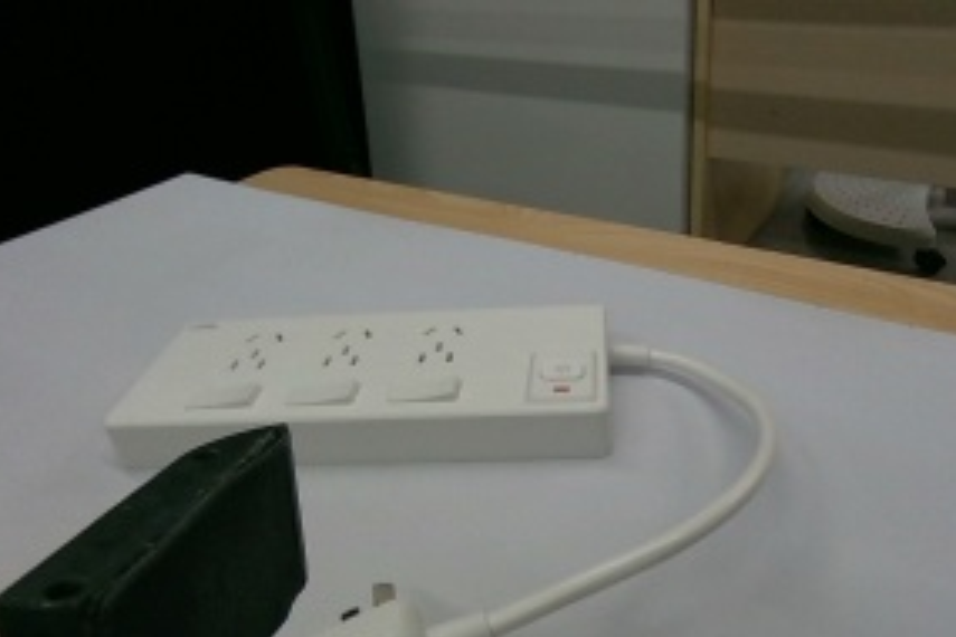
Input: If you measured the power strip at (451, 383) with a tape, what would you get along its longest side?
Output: 0.210 m.
